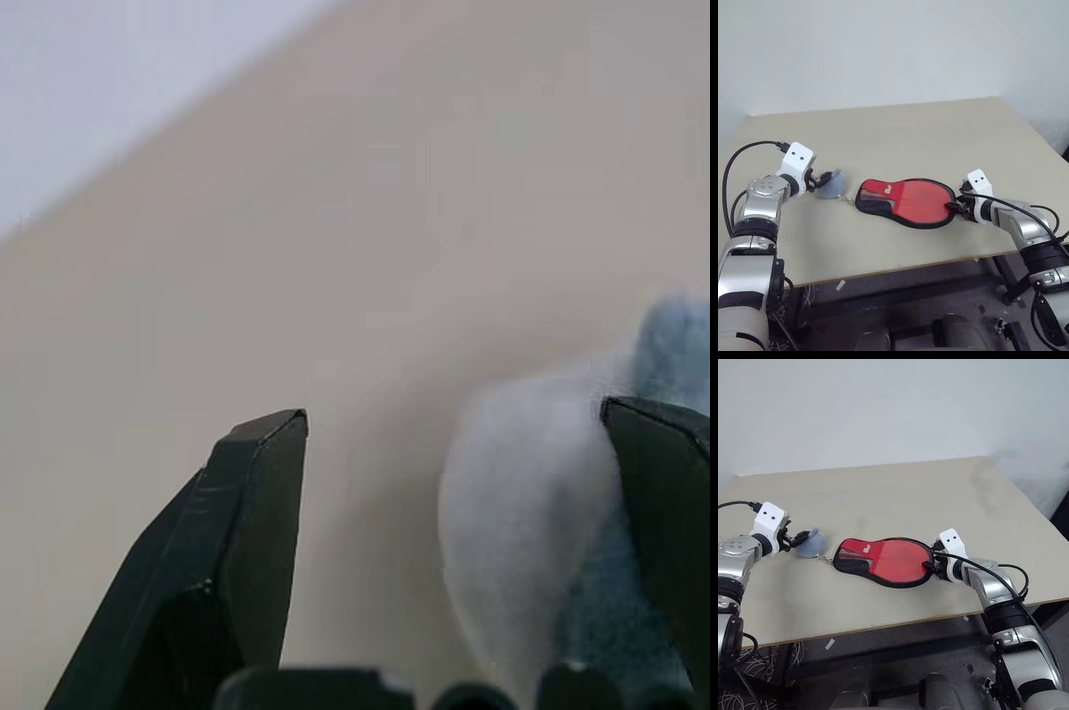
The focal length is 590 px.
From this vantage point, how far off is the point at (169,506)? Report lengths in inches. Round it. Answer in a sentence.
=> I'd say 3 in.
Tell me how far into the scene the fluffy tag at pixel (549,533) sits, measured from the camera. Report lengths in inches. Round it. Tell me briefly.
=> Estimated at 4 in.
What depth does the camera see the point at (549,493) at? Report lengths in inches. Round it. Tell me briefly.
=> About 4 in.
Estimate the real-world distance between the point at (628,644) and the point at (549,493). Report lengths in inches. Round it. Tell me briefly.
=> Straight line: 1 in.
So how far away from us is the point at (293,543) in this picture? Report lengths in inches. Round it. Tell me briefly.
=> 4 in.
